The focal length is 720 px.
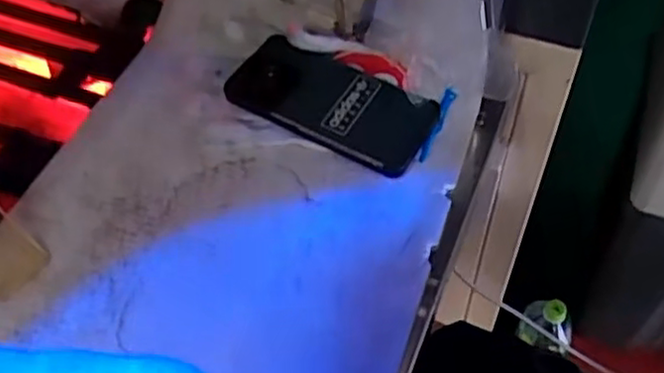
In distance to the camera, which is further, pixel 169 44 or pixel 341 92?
pixel 169 44

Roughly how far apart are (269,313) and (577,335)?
76.0 centimetres

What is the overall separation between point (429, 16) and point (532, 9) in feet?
0.308

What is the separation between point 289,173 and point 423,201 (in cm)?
10.4

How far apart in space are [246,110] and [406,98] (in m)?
0.129

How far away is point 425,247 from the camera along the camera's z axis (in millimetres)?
519

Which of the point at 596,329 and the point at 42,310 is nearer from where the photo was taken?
the point at 42,310

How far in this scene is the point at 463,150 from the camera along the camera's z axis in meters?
0.579

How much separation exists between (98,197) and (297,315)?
6.84 inches

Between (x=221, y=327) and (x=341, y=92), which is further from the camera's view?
(x=341, y=92)

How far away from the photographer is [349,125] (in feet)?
1.849

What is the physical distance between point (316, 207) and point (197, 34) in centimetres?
21.2

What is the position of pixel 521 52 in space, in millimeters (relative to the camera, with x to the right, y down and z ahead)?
(169, -119, 623)

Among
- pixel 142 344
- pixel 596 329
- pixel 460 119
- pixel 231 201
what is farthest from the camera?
pixel 596 329

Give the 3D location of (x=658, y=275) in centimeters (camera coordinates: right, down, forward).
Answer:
(42.4, 11.7, 90.7)

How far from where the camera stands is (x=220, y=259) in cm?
50.7

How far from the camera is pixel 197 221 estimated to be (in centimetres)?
53.0

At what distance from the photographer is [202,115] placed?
58.4 centimetres

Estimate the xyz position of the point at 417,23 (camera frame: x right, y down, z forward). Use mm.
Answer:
(71, -136, 586)

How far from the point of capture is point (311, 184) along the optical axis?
0.546 m

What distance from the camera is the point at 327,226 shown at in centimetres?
52.8

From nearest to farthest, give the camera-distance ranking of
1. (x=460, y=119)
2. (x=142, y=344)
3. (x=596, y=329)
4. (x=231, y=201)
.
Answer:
1. (x=142, y=344)
2. (x=231, y=201)
3. (x=460, y=119)
4. (x=596, y=329)

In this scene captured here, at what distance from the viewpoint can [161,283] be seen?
496 millimetres
